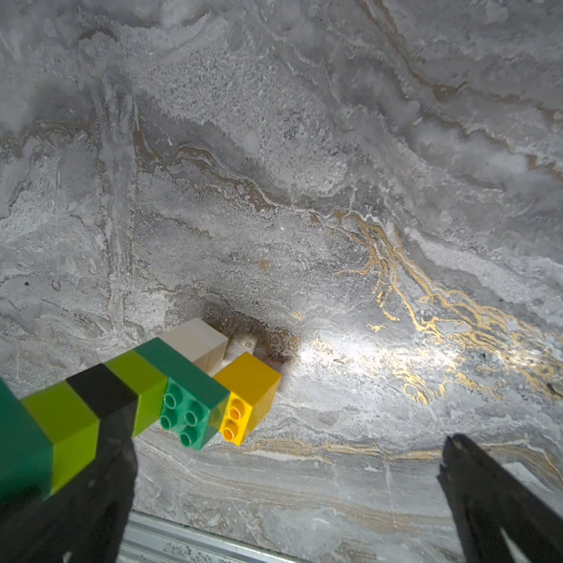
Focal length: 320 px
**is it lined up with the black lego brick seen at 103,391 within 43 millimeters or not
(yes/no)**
no

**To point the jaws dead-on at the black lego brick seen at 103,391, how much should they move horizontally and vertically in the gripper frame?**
left: 99 millimeters, down: 35 millimeters

